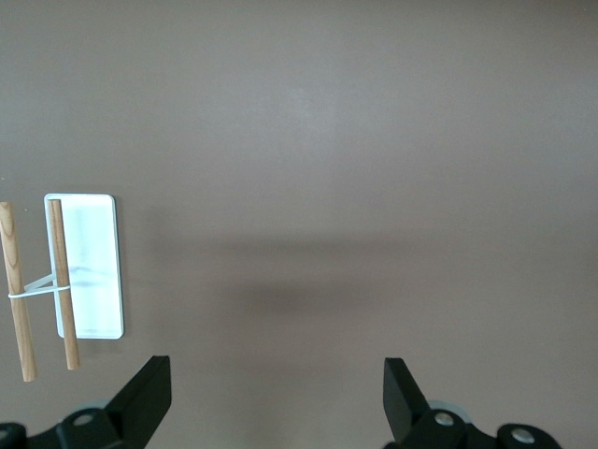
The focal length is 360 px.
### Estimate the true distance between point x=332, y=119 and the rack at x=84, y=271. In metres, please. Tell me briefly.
Straight line: 0.460 m.

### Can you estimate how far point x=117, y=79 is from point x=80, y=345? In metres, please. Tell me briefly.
It's about 0.435 m.

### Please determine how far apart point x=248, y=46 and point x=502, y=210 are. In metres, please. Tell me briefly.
0.460 m or so.

